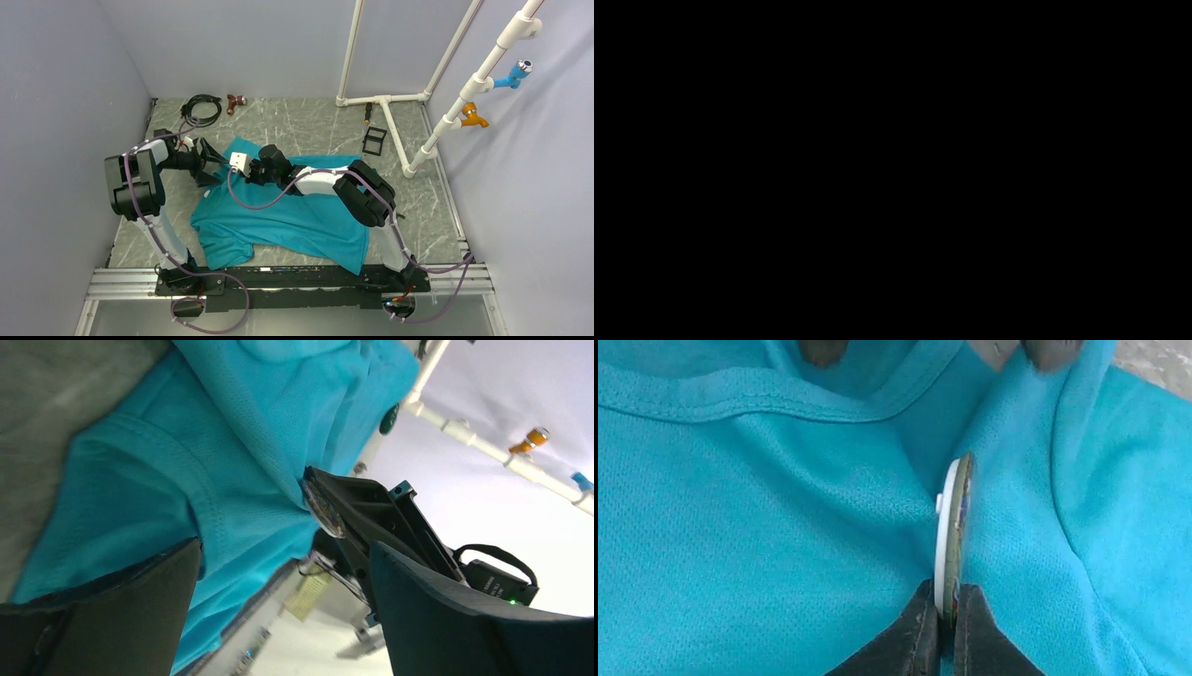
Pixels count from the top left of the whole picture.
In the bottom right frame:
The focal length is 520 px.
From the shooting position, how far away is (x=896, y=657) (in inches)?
3.55

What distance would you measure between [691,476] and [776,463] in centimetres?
2.7

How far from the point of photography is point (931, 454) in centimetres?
20.0

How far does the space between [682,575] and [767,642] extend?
3.4 cm

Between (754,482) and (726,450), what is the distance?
0.014 m

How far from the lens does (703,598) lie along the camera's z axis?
17.3 cm

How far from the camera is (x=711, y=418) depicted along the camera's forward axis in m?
0.185

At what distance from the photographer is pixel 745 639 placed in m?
0.173

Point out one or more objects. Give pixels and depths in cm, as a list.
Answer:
- brooch (955, 528): 13.5 cm

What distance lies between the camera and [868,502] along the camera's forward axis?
182 mm

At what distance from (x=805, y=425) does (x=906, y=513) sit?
0.047 metres

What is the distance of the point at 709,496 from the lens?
181mm

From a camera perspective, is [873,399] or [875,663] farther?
[873,399]

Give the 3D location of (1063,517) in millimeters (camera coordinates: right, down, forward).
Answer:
(67, 4, 200)

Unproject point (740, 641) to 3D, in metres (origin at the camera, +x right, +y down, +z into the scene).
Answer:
(-0.048, 0.043, 0.172)

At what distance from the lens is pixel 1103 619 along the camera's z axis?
0.192 metres

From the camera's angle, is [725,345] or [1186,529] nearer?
[725,345]

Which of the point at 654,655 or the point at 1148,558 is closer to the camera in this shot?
the point at 654,655
